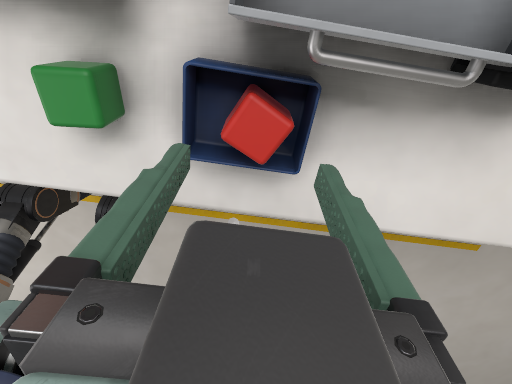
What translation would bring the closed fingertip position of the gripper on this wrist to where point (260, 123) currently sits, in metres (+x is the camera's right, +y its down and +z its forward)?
(0.005, -0.044, 0.066)

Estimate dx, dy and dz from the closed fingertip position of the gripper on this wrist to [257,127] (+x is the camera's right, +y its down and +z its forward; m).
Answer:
(0.002, -0.041, 0.068)

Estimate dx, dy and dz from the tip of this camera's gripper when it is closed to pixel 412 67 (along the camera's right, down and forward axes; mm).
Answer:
(114, -73, 22)

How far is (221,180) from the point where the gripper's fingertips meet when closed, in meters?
0.165

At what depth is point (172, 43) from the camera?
0.825 ft

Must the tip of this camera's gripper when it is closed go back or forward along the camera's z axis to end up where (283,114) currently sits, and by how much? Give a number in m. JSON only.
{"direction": "forward", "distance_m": 0.066}

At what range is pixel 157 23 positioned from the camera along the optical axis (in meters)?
0.243

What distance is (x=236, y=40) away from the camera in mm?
249

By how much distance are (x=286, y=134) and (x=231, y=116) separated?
52 mm

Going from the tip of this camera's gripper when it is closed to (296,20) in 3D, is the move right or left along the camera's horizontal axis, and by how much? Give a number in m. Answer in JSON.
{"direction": "right", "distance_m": 0.025}

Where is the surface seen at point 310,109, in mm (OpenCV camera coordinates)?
(51, -78, 248)

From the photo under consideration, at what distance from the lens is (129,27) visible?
0.245 m

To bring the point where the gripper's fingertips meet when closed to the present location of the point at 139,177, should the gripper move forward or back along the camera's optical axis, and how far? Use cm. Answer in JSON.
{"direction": "back", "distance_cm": 4.8}

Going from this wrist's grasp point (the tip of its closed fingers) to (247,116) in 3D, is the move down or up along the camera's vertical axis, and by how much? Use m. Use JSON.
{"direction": "up", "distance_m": 0.050}

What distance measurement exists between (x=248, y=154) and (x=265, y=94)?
0.060 m

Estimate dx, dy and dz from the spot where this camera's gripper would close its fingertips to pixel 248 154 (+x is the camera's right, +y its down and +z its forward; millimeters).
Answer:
(-6, -19, 82)

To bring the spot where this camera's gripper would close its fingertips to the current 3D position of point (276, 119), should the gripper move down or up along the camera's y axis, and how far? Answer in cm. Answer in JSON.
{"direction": "up", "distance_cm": 4.7}

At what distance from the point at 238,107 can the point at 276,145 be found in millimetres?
48

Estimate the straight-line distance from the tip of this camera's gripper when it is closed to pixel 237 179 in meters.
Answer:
0.160

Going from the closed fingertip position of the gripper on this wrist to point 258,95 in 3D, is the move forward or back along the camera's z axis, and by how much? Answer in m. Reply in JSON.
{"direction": "forward", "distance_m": 0.058}
